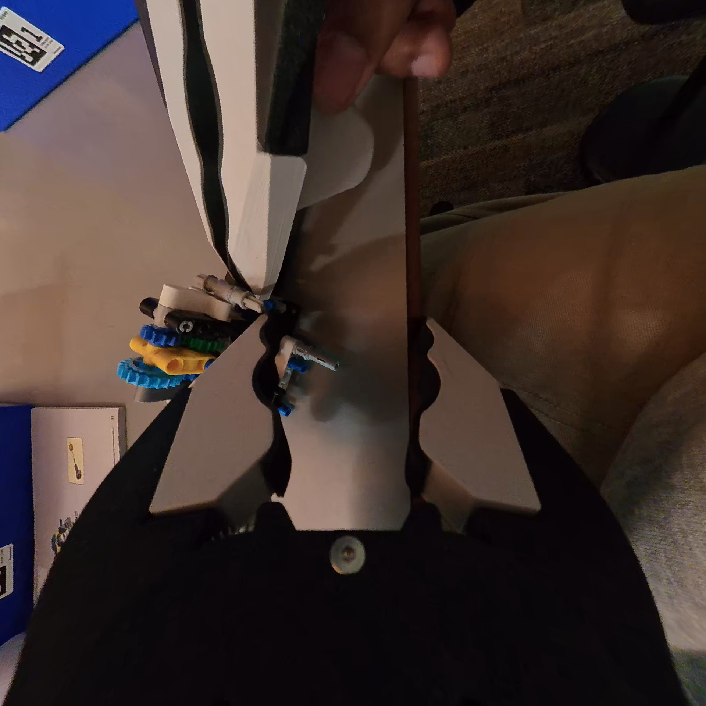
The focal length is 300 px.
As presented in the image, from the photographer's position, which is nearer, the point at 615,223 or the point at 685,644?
the point at 685,644

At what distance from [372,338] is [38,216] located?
0.333m

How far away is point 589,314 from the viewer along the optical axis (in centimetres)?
13.4

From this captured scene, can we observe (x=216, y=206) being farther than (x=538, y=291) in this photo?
No

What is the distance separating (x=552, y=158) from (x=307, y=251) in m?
0.849

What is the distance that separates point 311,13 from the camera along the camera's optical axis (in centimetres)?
6.0

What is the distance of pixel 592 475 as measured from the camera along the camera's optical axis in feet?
0.427

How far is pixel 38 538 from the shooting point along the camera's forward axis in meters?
0.250

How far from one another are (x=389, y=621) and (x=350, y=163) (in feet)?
0.428

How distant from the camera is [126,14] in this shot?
0.201 metres

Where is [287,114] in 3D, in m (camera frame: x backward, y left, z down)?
(-0.074, 0.016, -0.060)

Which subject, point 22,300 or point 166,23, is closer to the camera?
point 166,23

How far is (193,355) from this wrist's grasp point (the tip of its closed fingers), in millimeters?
74

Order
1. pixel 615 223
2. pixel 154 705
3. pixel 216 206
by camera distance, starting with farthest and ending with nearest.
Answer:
pixel 615 223, pixel 216 206, pixel 154 705

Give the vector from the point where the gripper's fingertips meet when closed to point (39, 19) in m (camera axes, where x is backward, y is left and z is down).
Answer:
(-0.046, 0.210, -0.209)

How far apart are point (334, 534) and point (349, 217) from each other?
0.433 ft

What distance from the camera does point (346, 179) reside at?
4.52 inches

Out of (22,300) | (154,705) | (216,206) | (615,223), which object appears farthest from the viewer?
(22,300)

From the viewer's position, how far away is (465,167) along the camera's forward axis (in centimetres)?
78.0

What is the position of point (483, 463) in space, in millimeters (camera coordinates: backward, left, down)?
(-70, -31, 26)

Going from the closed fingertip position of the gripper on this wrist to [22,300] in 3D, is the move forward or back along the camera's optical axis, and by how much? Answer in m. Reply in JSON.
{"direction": "forward", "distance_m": 0.119}

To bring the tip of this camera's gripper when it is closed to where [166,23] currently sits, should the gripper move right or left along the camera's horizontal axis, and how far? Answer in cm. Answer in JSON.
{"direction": "left", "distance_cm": 5.5}

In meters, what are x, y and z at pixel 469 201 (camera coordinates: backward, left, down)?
(-0.776, -0.306, -0.397)

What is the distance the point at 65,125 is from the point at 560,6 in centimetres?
107.1

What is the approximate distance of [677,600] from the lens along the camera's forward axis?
0.087 m

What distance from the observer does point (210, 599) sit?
0.148ft

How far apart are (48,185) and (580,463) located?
0.430 m
